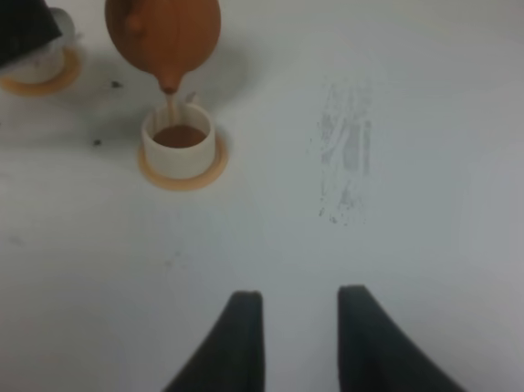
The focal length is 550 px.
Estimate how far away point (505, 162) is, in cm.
50.1
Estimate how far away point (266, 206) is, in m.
0.447
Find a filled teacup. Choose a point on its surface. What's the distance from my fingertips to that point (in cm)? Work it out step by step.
Where the fingertips would meet: at (289, 312), depth ≈ 12.0 cm
Filled teacup: at (176, 139), depth ≈ 45.4 cm
Forward = object depth - fingertip depth = 45.4 - 12.0 = 33.4 cm
Right of the fingertips ≈ -8.5 cm
Down from the fingertips ≈ -5.8 cm
Distance = √(forward² + right² + down²) = √(33.4² + (-8.5)² + (-5.8)²) = 34.9 cm
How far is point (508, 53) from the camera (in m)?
0.608
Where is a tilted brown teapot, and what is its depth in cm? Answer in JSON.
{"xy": [164, 11], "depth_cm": 35.6}
